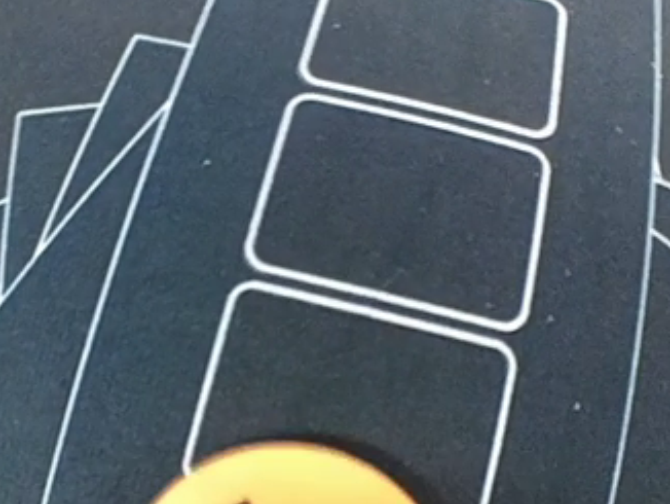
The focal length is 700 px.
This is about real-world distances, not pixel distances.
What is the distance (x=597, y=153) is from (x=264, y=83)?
2.37 inches

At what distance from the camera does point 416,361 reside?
10.7cm

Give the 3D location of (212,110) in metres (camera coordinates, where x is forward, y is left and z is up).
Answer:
(0.121, 0.021, 0.025)

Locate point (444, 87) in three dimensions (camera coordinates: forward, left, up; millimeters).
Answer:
(123, -20, 30)

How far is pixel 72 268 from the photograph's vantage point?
11.1 cm

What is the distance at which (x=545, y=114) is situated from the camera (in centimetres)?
12.2

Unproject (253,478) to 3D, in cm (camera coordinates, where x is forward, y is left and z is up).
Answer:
(9.4, 1.1, -3.1)

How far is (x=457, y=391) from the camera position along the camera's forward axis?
10.5cm

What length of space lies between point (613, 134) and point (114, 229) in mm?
89

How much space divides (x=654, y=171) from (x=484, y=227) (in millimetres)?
36

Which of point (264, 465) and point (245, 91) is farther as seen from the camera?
point (245, 91)

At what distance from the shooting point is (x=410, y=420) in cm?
10.4

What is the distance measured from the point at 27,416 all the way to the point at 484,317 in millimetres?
74

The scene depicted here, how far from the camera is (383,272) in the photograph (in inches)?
4.39

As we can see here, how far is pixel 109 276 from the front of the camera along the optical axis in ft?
0.362

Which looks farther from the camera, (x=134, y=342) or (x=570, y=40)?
(x=570, y=40)

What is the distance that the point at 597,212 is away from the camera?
0.116 metres

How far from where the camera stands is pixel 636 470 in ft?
0.334

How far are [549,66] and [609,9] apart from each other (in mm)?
22

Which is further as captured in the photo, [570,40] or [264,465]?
[570,40]

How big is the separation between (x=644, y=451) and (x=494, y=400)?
0.027 meters
